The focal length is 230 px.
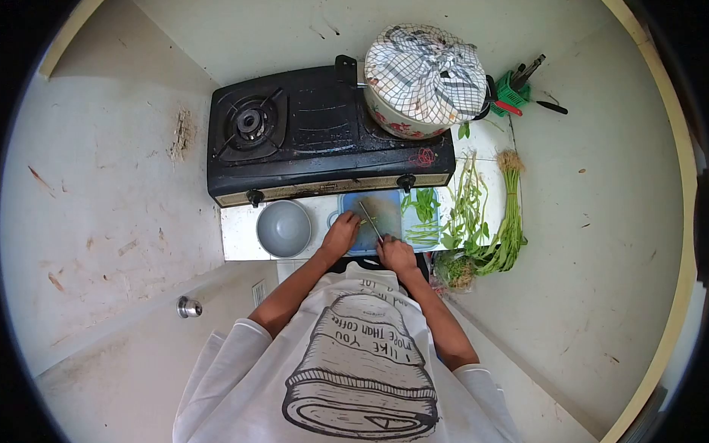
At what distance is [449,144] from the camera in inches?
23.03

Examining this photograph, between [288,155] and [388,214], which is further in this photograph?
[388,214]

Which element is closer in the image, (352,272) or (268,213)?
(352,272)

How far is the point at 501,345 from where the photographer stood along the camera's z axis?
0.76 metres

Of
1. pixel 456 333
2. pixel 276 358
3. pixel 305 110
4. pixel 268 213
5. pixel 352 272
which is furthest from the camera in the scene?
pixel 268 213

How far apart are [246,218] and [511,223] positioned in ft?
2.94

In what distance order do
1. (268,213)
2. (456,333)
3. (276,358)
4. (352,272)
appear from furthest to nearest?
1. (268,213)
2. (352,272)
3. (456,333)
4. (276,358)

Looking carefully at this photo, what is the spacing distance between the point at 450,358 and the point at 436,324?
8.3 cm

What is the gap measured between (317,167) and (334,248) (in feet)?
0.69

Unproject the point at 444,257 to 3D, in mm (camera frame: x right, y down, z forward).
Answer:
(443, 173, 1076)

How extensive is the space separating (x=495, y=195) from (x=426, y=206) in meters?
0.29

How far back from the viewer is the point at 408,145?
580 millimetres

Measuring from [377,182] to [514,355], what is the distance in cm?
85.1

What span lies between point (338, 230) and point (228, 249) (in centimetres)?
40.9

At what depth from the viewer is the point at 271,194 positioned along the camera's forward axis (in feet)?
2.01

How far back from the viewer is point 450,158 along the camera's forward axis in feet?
1.94

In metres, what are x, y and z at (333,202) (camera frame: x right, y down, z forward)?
(-0.062, -0.058, 0.689)

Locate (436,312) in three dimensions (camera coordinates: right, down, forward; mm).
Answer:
(179, 197, 456)

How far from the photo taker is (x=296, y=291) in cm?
46.6

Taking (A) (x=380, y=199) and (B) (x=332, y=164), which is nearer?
(B) (x=332, y=164)

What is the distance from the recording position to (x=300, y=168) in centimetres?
57.6

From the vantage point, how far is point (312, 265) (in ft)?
1.78

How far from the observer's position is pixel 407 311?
0.43 m
